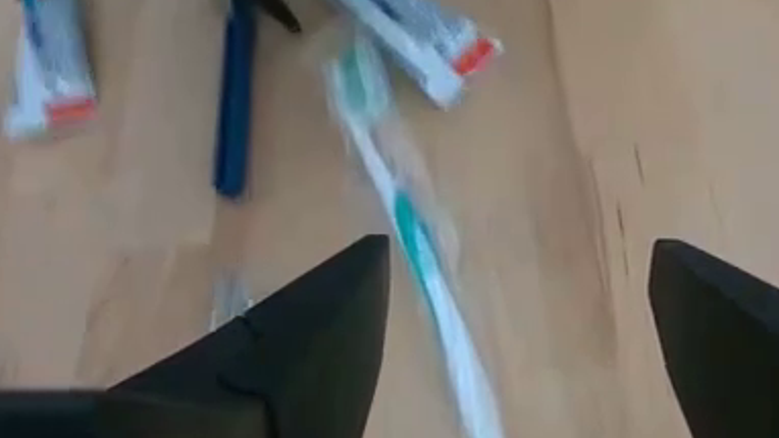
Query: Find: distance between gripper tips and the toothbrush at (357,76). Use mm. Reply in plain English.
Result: From the end effector fingertips to the toothbrush at (357,76) it is 177 mm.
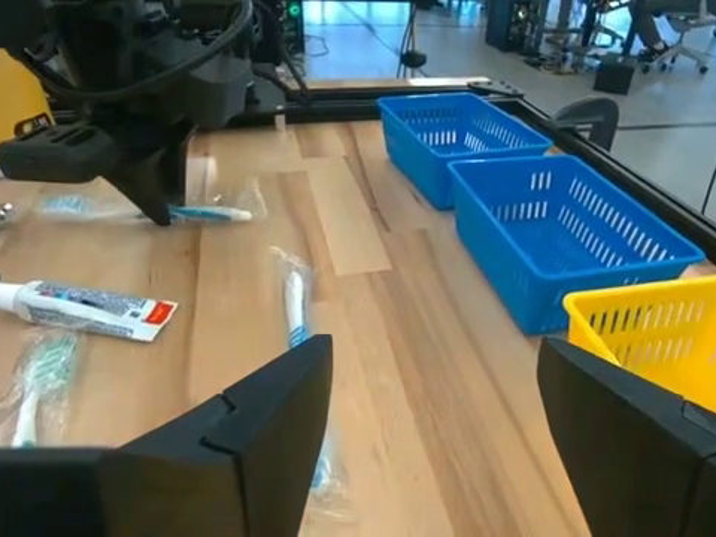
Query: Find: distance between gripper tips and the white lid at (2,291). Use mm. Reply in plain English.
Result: From the end effector fingertips to the white lid at (2,291) it is 300 mm.
